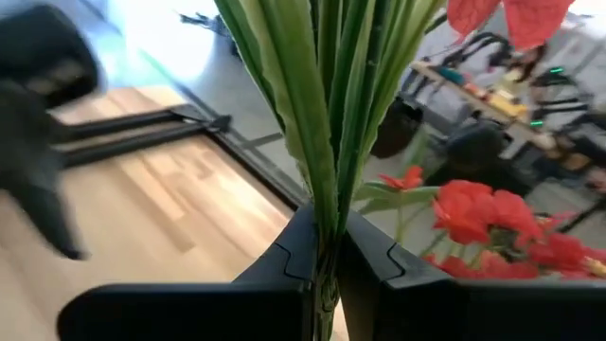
Judge whether the point at x=552, y=182 lies more than 600 centimetres away from the camera. Yes or no?

No.

Given 4 centimetres, is the point at x=370, y=44 nearer the camera than that? Yes or no?

No.

Please report the distance between the lens and the point at x=537, y=101.

264.4 centimetres.

How much farther than the point at x=395, y=37 is the point at x=169, y=142 from the camera?

48.0 centimetres.

Give me the range from the camera to the point at x=102, y=245.

37.1 centimetres.

i need the depth for the point at x=295, y=91

7.4 centimetres.

